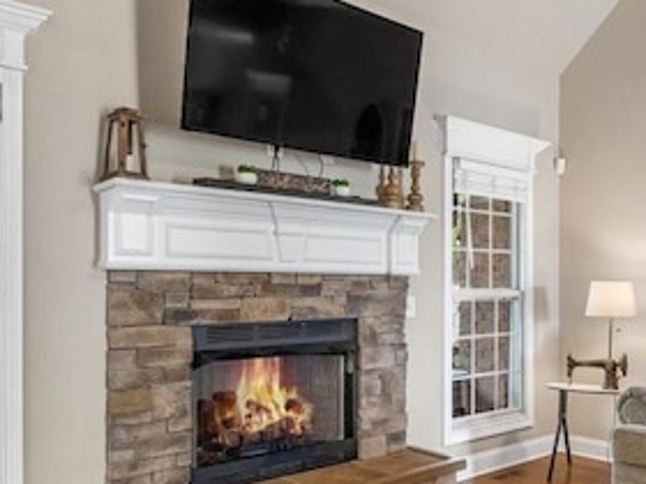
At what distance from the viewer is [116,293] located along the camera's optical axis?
10.6 feet

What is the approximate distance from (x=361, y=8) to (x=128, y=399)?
2458mm

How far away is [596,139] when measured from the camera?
16.5 ft

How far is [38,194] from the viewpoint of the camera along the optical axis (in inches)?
121

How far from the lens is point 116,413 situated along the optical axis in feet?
10.5

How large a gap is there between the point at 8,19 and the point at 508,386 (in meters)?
3.81

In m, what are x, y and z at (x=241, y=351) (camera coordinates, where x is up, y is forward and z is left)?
(-0.55, 3.61, 0.39)

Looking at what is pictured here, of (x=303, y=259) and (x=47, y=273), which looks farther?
(x=303, y=259)

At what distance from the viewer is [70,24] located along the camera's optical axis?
316 cm

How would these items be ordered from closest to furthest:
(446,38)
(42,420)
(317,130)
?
(42,420) → (317,130) → (446,38)

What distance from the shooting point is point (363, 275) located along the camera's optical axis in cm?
402

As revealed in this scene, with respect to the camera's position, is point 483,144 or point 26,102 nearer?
point 26,102

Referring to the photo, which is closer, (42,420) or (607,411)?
(42,420)

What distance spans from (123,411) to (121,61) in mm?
1542

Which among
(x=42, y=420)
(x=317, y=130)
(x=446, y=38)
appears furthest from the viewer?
(x=446, y=38)

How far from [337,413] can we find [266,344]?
0.65 metres

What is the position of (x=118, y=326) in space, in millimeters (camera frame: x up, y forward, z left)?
(-369, 3219, 868)

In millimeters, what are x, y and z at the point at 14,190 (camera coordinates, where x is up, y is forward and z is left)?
(203, 2994, 1197)

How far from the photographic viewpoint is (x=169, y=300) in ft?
11.0

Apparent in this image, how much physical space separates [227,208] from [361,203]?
761mm

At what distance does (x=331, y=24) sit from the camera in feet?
11.9

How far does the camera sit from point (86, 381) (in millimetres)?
3154

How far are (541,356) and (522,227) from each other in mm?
976
